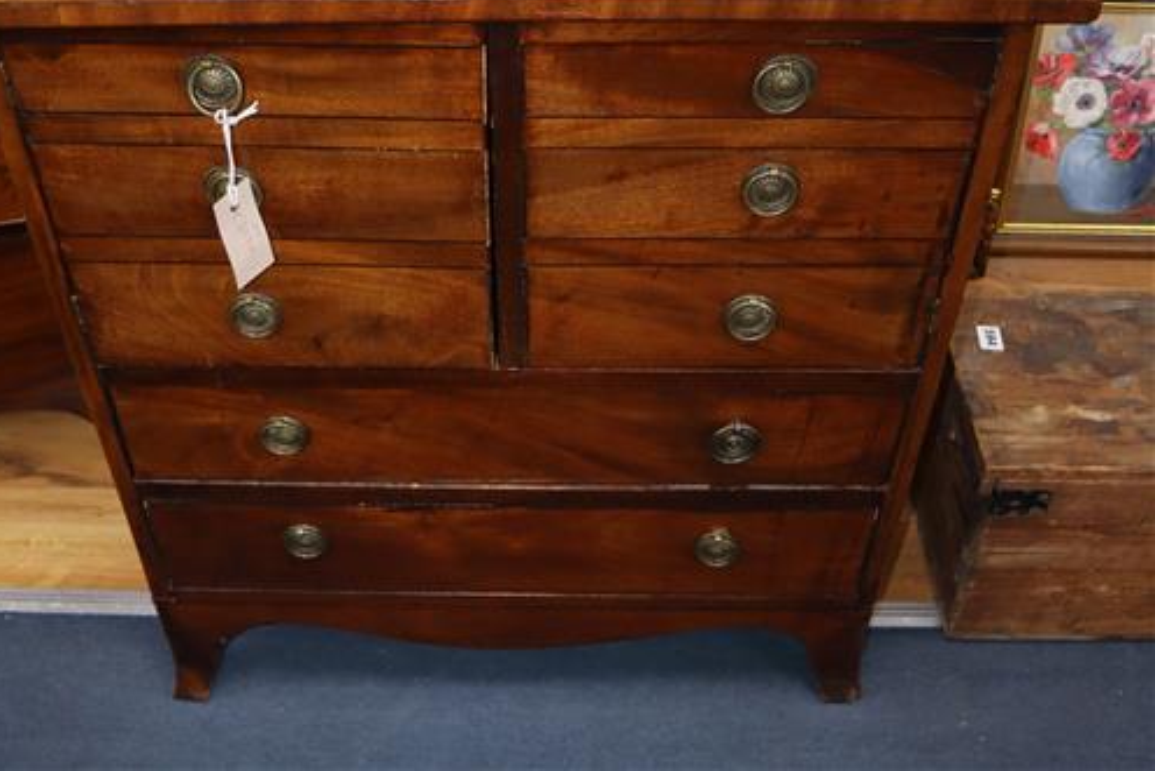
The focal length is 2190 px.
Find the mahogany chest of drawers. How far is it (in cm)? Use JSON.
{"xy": [513, 159], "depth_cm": 144.4}
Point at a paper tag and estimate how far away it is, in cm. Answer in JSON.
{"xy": [243, 236], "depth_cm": 147.3}
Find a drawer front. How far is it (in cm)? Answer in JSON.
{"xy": [506, 432], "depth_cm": 162.8}
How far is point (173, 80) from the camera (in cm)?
141.5
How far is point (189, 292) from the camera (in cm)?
153.4
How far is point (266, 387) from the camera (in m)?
1.601
